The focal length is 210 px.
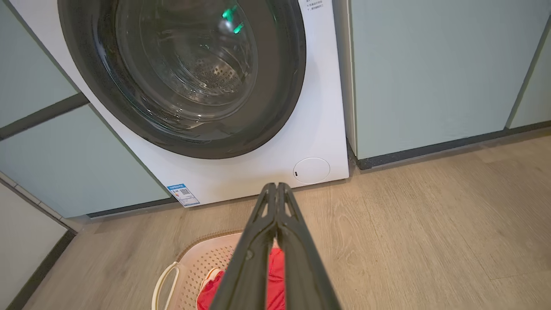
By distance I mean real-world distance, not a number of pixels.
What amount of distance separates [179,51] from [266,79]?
8.02 inches

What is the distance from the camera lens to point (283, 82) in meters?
0.46

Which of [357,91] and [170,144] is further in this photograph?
[170,144]

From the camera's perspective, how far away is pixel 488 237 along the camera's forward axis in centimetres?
45.7

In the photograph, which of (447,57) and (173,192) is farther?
(173,192)

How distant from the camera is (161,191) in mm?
757

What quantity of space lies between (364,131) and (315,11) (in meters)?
0.33

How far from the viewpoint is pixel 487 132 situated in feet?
1.94

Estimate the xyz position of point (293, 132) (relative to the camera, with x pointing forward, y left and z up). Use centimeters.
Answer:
(57.0, -5.2, 5.7)

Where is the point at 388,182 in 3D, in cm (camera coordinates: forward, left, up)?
(65.6, -35.7, -9.0)

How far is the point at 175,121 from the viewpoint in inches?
21.78

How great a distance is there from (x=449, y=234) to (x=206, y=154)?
638 mm

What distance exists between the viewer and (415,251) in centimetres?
48.4

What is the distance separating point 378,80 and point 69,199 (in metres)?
1.15

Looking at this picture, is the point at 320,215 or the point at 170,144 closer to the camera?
the point at 170,144

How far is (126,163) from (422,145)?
3.000 feet

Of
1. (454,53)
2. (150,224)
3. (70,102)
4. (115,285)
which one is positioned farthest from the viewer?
(150,224)

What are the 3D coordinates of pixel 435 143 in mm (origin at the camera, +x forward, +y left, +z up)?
(614, -478, 31)

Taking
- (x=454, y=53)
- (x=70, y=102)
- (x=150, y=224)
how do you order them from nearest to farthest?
(x=454, y=53)
(x=70, y=102)
(x=150, y=224)

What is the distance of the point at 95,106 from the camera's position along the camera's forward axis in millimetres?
530

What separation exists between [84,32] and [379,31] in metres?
0.60

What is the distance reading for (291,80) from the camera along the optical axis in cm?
44.8

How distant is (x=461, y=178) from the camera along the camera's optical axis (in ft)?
1.94
